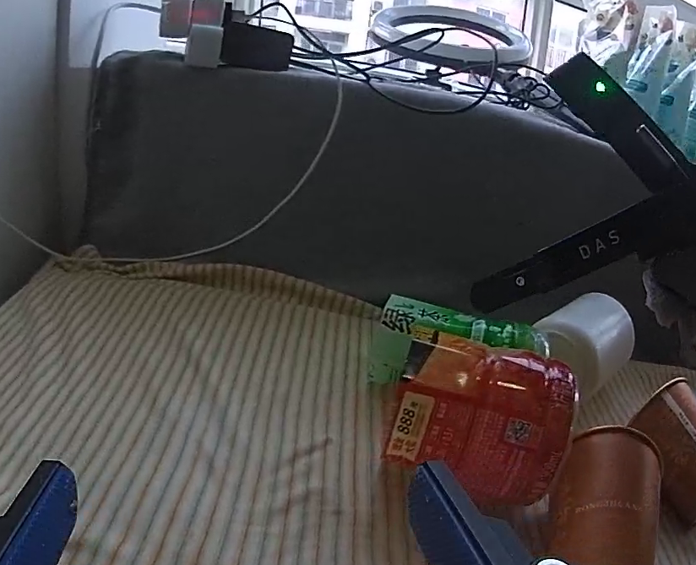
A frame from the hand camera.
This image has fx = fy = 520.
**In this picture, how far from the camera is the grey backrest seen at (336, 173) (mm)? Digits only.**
448

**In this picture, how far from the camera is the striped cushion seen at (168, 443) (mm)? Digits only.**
263

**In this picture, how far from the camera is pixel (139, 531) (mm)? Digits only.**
204

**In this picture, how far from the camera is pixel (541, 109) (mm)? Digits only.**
531

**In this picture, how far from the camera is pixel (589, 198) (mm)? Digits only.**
462

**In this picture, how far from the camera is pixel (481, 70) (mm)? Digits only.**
628

